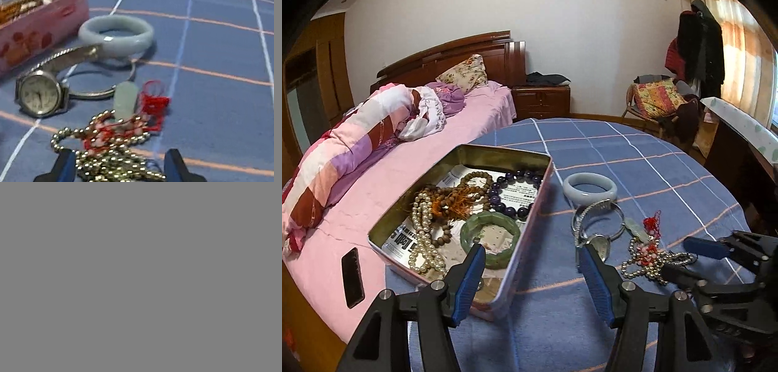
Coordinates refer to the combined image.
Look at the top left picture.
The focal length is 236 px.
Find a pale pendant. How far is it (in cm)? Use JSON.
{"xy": [126, 100], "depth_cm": 17.0}
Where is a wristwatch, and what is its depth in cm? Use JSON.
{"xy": [44, 94], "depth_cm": 17.2}
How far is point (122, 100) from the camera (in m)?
0.171
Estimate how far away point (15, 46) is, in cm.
20.4
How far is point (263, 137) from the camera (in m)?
0.145
